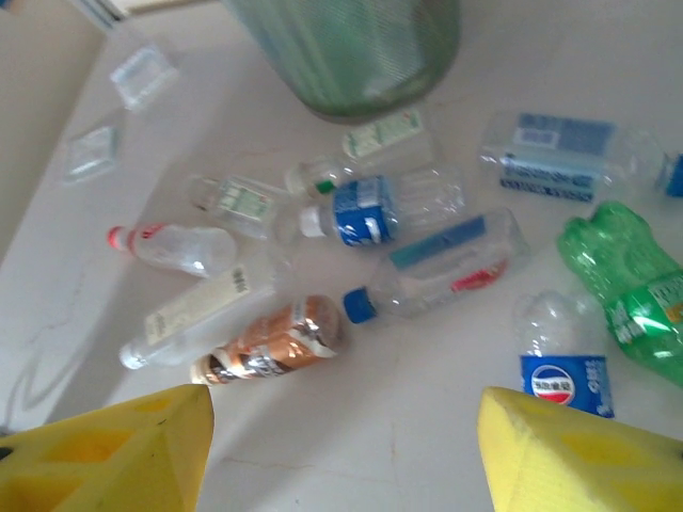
From the viewpoint of this photo, the brown bottle located at (272, 341) is 14.5 inches away.
With respect to the fingers, the brown bottle located at (272, 341) is located on the left.
